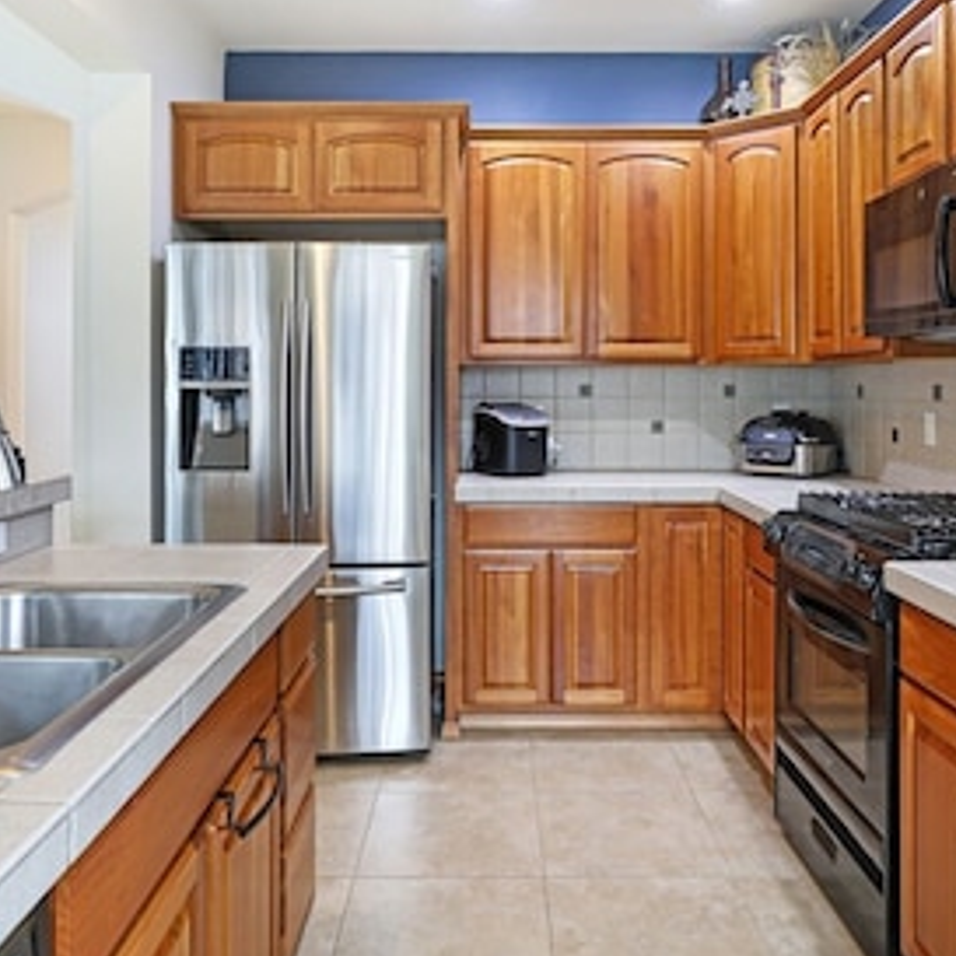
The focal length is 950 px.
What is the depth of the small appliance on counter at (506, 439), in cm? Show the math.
Opposite edges: (470, 439), (551, 439)
Physical size ≈ 30.0 cm
Apparent size = 551 − 470 = 81 px
Distance = focal length × physical size / apparent size = 950 × 30.0 / 81 = 351.9 cm
